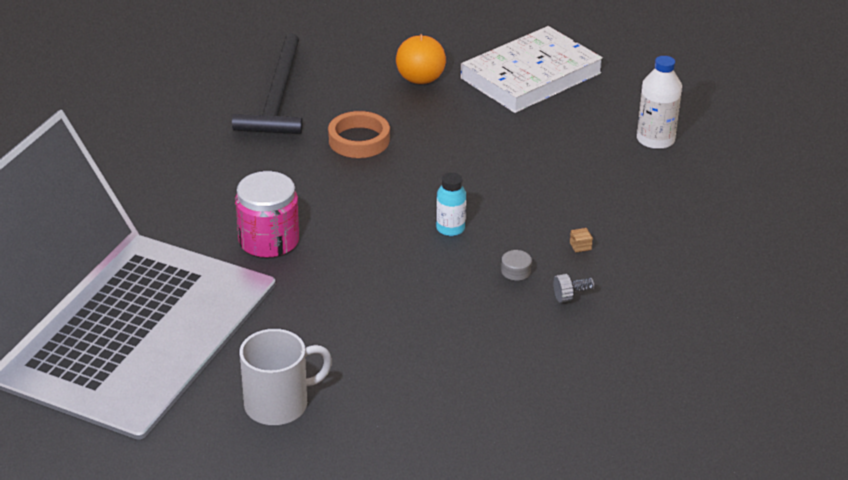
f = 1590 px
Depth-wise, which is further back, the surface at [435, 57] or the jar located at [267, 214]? The surface at [435, 57].
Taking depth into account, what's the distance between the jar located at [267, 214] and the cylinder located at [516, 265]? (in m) About 0.36 meters.
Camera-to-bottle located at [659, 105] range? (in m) About 2.48 meters.
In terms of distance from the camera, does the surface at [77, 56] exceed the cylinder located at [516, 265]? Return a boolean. True
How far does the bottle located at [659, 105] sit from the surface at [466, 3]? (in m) About 0.55 meters.
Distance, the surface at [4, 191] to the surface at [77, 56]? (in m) About 0.65 meters.
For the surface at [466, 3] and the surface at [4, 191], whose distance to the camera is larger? The surface at [466, 3].
